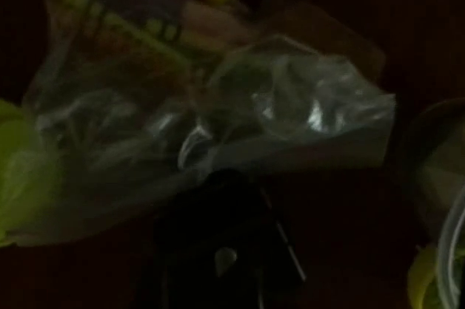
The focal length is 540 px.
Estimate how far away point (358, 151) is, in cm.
23.2
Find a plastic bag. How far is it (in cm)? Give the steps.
Pixel: (174, 95)
Edge pixels: (24, 107), (387, 140)
Size in pixels = √((387 - 24)² + (140 - 107)²) = 364 px
Real size ≈ 14.8 cm
Distance = focal length · real size / size in pixels = 540 · 14.8 / 364 = 22.0 cm
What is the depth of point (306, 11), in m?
0.241
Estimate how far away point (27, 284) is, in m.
0.295
